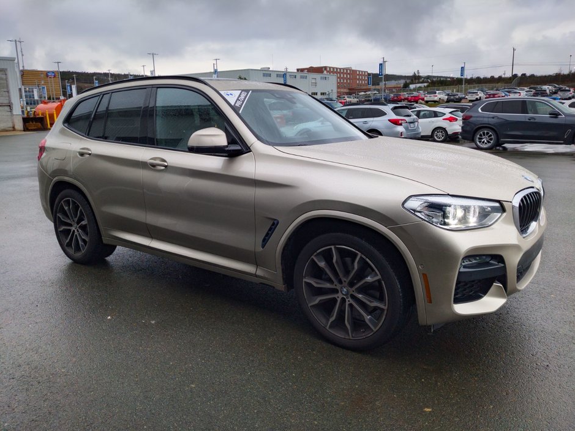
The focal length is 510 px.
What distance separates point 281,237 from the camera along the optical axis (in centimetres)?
337

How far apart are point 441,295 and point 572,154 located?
15246 mm

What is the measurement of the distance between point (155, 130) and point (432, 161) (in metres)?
2.26

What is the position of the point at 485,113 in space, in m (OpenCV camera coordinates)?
(6.57, -3.39, 16.88)

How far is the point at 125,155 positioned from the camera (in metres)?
4.33

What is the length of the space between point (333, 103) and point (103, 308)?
3798 cm

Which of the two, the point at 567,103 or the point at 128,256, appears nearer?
the point at 128,256

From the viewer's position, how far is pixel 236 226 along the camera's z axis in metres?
3.61

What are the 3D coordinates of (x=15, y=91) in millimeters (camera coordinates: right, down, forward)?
(-17837, -8135, 33332)

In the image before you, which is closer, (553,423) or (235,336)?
(553,423)

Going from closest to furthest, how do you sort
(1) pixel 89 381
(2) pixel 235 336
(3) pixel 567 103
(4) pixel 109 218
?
(1) pixel 89 381
(2) pixel 235 336
(4) pixel 109 218
(3) pixel 567 103

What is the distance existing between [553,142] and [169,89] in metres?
14.9

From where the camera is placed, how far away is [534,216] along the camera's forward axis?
3.36 m

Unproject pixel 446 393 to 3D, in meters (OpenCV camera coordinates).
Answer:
(0.88, 0.98, 2.81)

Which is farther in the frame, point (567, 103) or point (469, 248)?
point (567, 103)

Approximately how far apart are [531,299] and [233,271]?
7.85 ft

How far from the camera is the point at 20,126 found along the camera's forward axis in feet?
109

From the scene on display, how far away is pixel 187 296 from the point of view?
4273 mm

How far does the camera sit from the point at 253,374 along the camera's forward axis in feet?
9.94

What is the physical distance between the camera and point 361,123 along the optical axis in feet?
54.1

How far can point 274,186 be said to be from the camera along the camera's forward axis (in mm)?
3377

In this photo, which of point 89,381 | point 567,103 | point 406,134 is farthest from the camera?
point 567,103

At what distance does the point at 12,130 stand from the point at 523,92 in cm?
5196
